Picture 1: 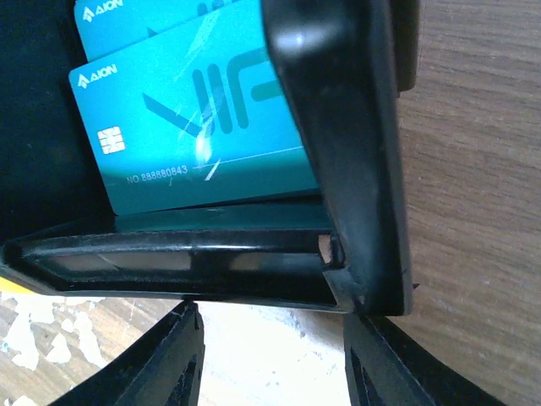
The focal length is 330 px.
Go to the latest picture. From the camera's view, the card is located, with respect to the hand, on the left.
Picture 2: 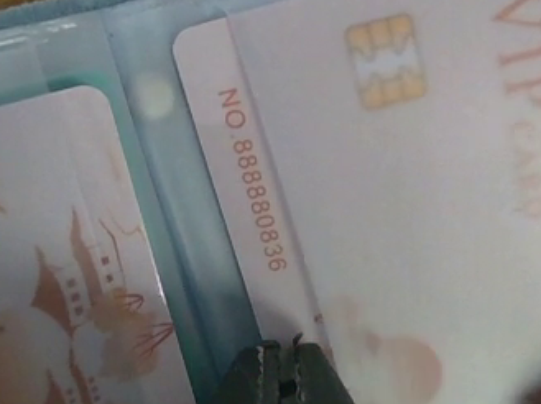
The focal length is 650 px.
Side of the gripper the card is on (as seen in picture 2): right
